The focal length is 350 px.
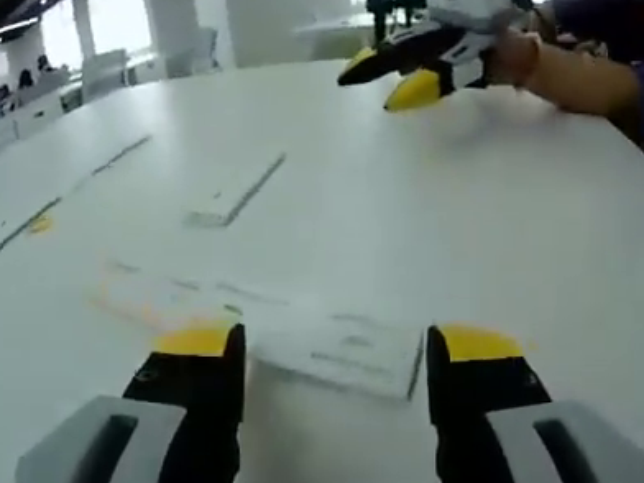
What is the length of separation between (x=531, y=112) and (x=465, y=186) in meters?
0.211

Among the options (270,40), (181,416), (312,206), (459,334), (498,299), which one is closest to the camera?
(181,416)

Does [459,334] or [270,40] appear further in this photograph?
[270,40]

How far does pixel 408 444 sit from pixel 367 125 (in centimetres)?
32.2

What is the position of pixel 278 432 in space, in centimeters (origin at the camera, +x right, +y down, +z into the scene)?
(-1.7, 7.3, 11.7)

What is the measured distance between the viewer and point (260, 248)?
21.0 centimetres

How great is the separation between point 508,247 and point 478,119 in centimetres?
22.0

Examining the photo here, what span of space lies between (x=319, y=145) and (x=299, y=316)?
210 millimetres

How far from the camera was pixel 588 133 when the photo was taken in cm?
27.3

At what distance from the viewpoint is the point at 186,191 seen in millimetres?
290

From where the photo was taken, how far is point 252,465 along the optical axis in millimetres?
106

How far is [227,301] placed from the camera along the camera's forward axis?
0.178 meters

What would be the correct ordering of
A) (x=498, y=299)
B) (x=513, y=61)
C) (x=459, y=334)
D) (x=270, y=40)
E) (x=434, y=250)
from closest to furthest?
(x=459, y=334)
(x=498, y=299)
(x=434, y=250)
(x=513, y=61)
(x=270, y=40)

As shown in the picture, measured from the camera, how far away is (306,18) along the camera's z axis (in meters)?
4.162

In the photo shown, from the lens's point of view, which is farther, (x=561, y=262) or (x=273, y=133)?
(x=273, y=133)

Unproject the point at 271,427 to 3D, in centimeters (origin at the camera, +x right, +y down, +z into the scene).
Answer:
(-1.9, 7.2, 11.9)

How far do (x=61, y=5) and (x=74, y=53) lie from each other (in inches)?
35.89

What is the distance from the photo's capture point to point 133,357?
0.494 feet

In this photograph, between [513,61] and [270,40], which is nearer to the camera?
[513,61]

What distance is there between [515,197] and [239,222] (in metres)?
0.191

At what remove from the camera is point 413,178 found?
25.2 centimetres

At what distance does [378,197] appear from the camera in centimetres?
23.7

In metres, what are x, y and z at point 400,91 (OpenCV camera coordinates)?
(0.067, -0.127, 0.273)
